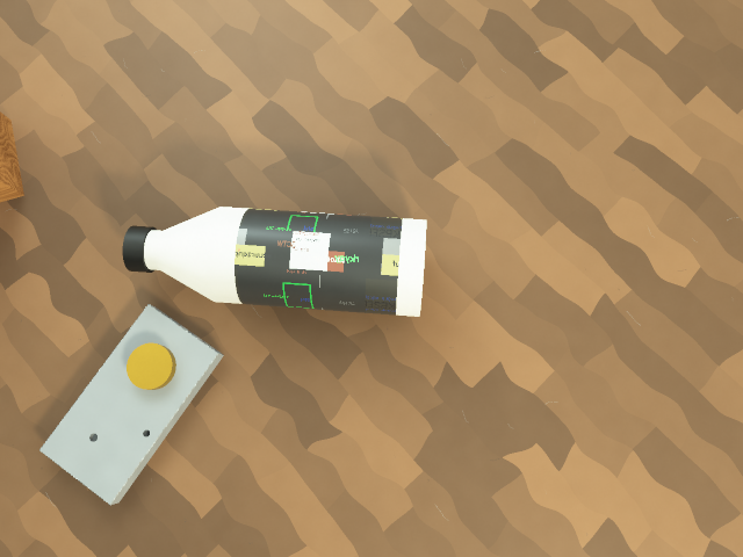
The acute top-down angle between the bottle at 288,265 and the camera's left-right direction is 5 deg.
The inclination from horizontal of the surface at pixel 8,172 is 90 deg.
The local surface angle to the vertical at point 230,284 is 40 deg.
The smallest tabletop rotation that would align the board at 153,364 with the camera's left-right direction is 56 deg.
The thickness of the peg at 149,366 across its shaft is 3.0 cm.
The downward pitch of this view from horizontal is 77 deg.
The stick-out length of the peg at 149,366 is 0.8 cm.
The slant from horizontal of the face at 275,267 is 23 deg.
